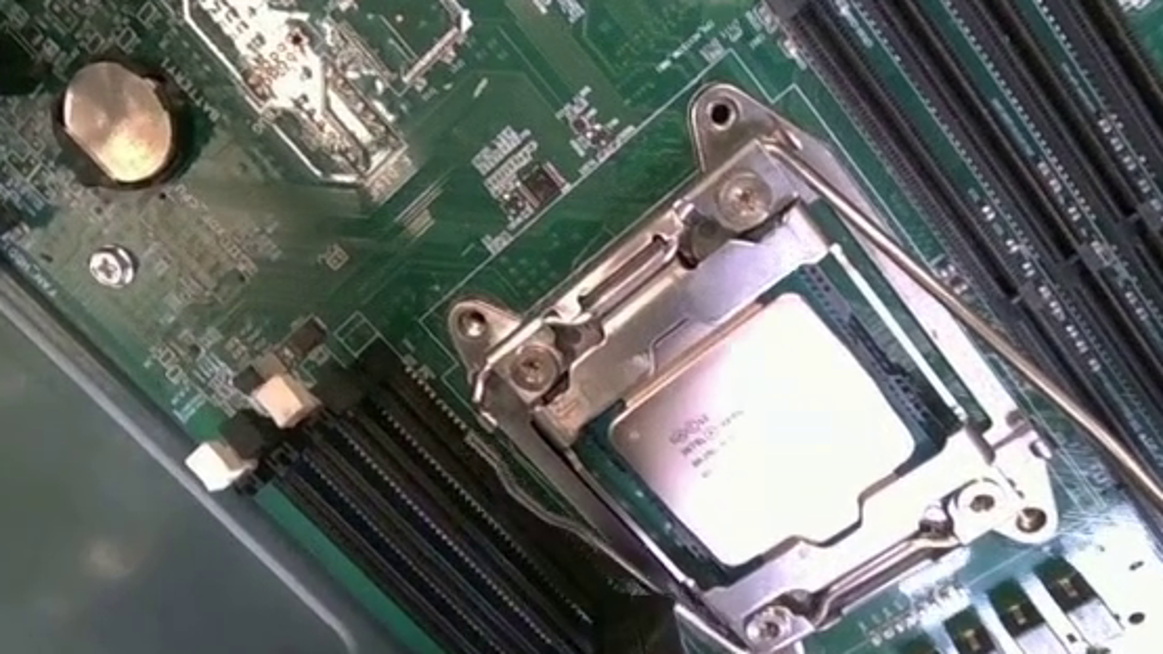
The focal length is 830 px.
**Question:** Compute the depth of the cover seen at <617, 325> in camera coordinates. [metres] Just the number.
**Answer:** 0.142

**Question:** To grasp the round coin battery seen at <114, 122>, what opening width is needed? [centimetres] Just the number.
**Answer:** 2.1

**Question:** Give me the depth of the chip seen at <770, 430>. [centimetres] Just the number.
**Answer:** 14.4

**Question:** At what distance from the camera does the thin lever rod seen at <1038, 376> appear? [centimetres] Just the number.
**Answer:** 13.9

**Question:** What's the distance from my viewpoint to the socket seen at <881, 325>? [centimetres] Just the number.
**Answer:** 13.8

